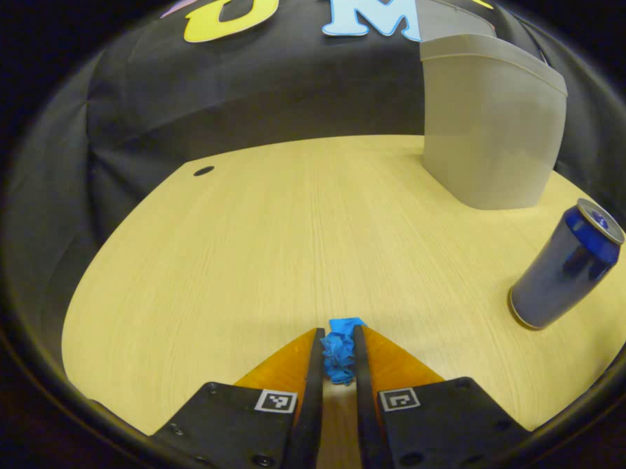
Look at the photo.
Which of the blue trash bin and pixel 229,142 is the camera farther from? no blue trash bin visible
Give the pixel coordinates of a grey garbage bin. 491,126
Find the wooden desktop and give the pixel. 280,245
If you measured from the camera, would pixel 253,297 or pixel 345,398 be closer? pixel 345,398
